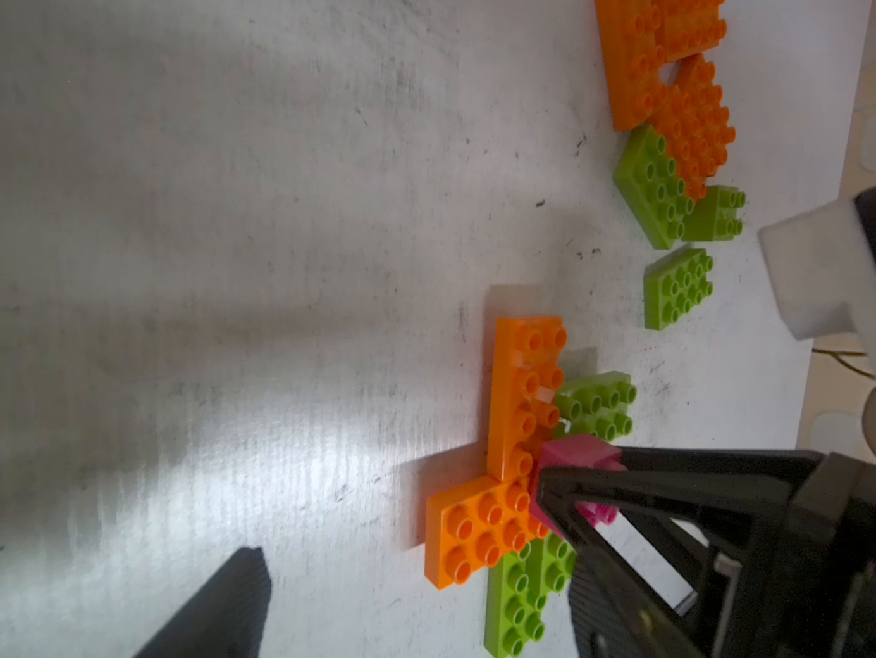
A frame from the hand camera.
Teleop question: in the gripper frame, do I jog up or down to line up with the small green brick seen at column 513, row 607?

down

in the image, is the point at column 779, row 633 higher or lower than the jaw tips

lower

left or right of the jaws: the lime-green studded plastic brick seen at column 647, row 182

right

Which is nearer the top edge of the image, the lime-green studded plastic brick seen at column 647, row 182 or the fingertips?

the lime-green studded plastic brick seen at column 647, row 182

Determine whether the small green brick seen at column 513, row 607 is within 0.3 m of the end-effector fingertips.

yes

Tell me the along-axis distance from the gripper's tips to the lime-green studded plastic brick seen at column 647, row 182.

16.0 cm

